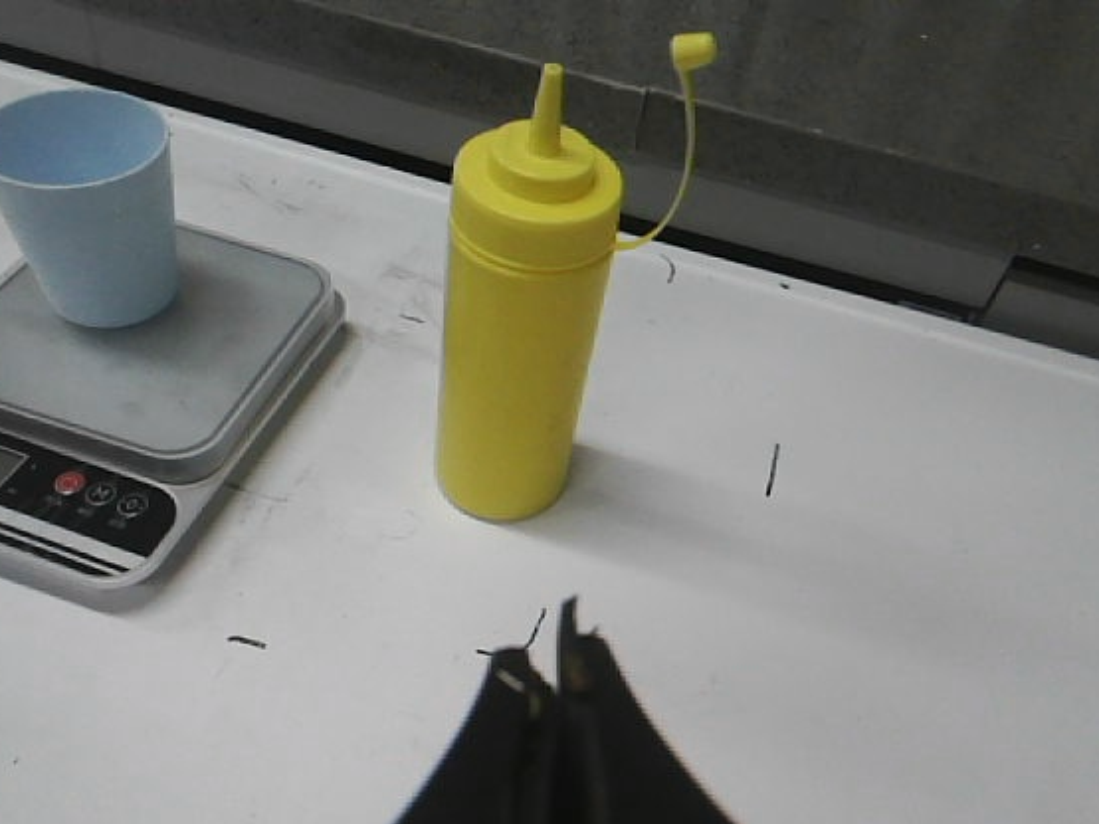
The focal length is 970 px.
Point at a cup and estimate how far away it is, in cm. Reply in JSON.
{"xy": [84, 205], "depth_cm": 38.8}
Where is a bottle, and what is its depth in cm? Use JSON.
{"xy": [521, 327], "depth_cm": 36.0}
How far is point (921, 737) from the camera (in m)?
0.40
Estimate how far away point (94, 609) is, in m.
0.40
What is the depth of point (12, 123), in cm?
41.6
